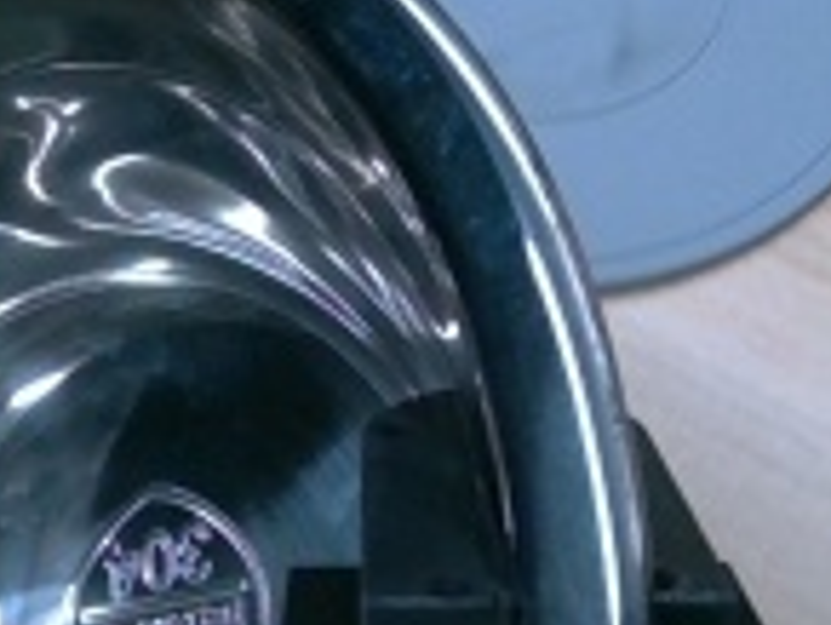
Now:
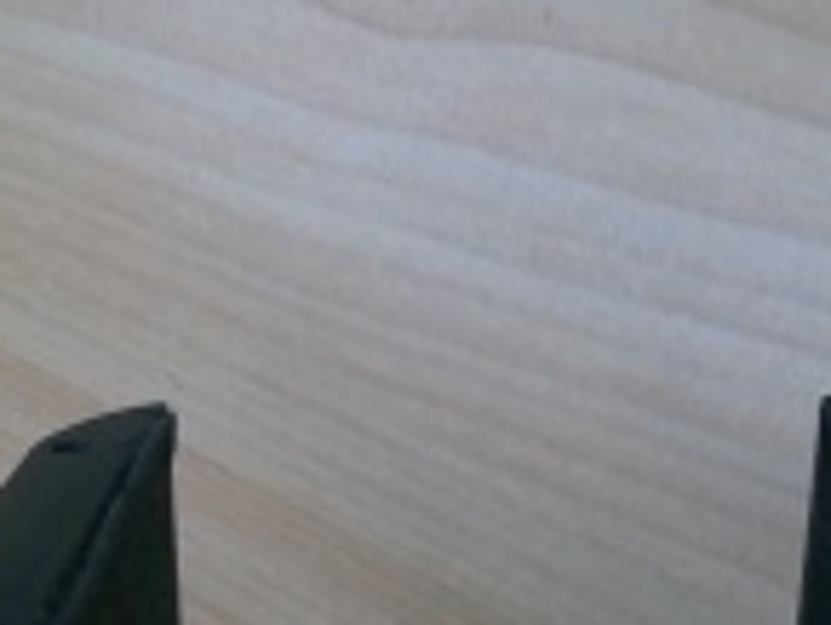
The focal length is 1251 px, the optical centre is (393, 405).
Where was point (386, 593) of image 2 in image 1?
out of view
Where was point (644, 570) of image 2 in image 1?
out of view
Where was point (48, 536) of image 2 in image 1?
on the gripper
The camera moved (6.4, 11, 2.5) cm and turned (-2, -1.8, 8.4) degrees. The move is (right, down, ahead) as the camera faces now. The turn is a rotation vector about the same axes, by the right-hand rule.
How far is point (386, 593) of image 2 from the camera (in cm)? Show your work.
Same point in image 1: out of view, so can't triangulate
Depth by eye ≈ 16.0 cm
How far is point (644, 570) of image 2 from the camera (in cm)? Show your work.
Same point in image 1: out of view, so can't triangulate
Depth by eye ≈ 15.5 cm
